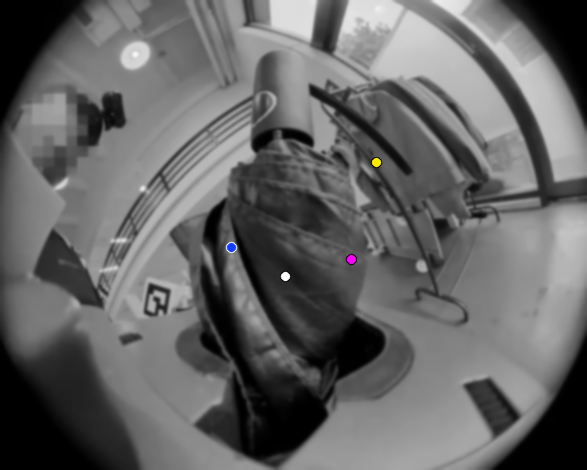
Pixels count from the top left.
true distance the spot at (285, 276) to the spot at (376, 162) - 87 centimetres
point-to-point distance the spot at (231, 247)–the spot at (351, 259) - 7 centimetres
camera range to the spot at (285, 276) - 7 centimetres
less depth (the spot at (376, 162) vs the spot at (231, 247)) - the spot at (231, 247)
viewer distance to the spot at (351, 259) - 8 centimetres
